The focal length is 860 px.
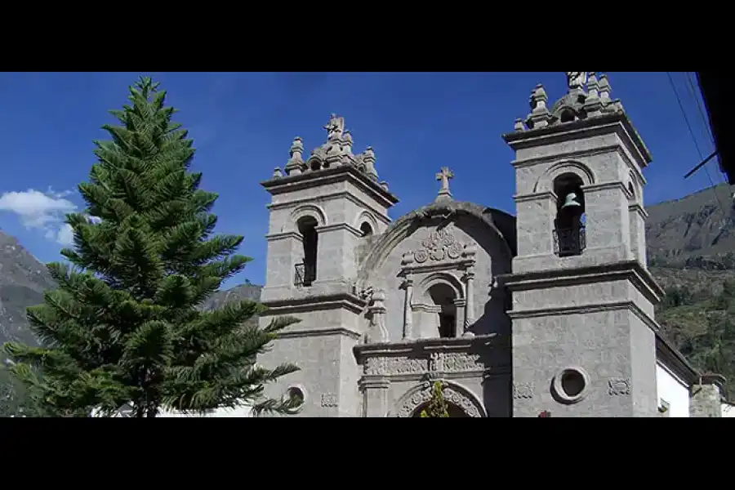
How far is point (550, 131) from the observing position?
15.0m

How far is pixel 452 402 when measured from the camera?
15.2 metres

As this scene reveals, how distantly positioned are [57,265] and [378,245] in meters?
6.27

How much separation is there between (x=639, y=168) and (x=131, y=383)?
9.55 meters

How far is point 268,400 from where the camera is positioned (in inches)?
568

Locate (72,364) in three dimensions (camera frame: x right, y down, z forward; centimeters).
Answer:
(-420, 170, 1219)

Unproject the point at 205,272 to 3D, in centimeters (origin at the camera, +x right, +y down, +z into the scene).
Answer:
(-247, 42, 1304)

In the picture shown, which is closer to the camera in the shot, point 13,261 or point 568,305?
point 568,305

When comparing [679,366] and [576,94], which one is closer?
[576,94]

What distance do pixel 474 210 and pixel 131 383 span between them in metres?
7.06

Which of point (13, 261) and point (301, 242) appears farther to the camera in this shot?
point (13, 261)

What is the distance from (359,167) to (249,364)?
5840 mm

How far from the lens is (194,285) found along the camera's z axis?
12727 millimetres

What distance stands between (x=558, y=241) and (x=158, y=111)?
23.1ft

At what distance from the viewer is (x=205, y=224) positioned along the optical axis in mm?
13352

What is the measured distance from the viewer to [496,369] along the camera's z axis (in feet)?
49.1

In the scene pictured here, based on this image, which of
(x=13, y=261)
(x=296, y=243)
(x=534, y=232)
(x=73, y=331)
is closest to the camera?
(x=73, y=331)

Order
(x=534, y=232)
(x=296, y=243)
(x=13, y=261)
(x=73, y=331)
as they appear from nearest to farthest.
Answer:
(x=73, y=331) < (x=534, y=232) < (x=296, y=243) < (x=13, y=261)

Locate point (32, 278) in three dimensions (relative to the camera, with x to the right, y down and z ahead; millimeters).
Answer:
(-24086, 2435, 61594)

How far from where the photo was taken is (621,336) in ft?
44.3

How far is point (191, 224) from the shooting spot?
40.6ft

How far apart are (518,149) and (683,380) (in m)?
8.24

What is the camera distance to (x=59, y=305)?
12.3 meters
